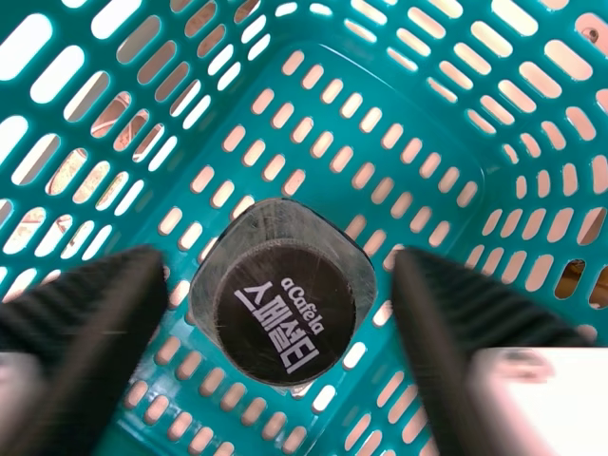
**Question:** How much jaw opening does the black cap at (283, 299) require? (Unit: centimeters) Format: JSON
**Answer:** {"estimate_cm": 3.9}

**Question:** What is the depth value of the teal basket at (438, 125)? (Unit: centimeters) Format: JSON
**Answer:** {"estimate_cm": 27.7}

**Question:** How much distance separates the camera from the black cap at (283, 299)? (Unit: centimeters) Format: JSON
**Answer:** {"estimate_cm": 10.0}

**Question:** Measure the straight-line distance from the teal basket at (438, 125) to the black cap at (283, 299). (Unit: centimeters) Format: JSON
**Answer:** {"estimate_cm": 22.7}

